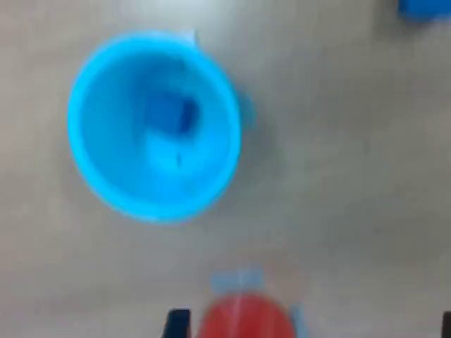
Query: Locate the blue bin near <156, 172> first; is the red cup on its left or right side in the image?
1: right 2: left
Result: 1
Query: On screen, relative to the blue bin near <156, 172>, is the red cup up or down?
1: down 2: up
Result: 1
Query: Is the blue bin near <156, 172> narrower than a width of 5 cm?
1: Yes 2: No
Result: 2
